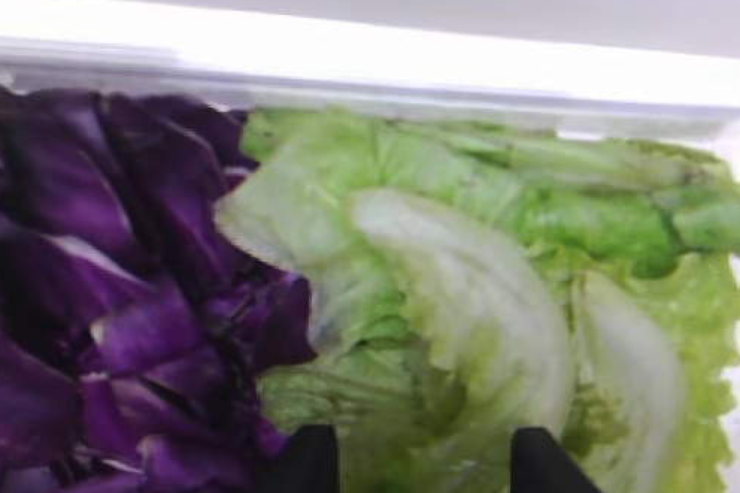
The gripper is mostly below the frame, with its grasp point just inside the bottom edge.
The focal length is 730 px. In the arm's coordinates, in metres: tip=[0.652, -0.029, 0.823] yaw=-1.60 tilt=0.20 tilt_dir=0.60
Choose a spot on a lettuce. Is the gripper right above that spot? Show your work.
Lettuce: at (496, 350)
Where the gripper would land: (430, 458)
Offset right in the image ≈ 0.011 m
Offset up in the image ≈ 0.021 m
Image right, in the arm's axes = (cos(yaw), sin(yaw)) = (cos(-1.60), sin(-1.60)) = (-0.029, -1.000)
Image up, in the arm's axes = (-sin(yaw), cos(yaw)) = (1.000, -0.029)
Move = offset right × image right + offset up × image up = 0.011 × (-0.029, -1.000) + 0.021 × (1.000, -0.029) = (0.021, -0.012) m
Target = tip + move = (0.652, -0.029) + (0.021, -0.012) = (0.673, -0.041) m
Length of the move = √(0.021² + (-0.012)²) = 0.024 m
Lined up (within 0.02 m)? 0.024 ≥ 0.02, so no
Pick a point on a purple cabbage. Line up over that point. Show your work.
Purple cabbage: at (88, 350)
Where the gripper would land: (430, 458)
Offset right in the image ≈ -0.068 m
Offset up in the image ≈ 0.013 m
Image right, in the arm's axes = (cos(yaw), sin(yaw)) = (cos(-1.60), sin(-1.60)) = (-0.029, -1.000)
Image up, in the arm's axes = (-sin(yaw), cos(yaw)) = (1.000, -0.029)
Move = offset right × image right + offset up × image up = -0.068 × (-0.029, -1.000) + 0.013 × (1.000, -0.029) = (0.015, 0.068) m
Target = tip + move = (0.652, -0.029) + (0.015, 0.068) = (0.667, 0.039) m
Length of the move = √(0.015² + 0.068²) = 0.070 m
Lined up before the move (within 0.02 m)? 0.070 ≥ 0.02, so no
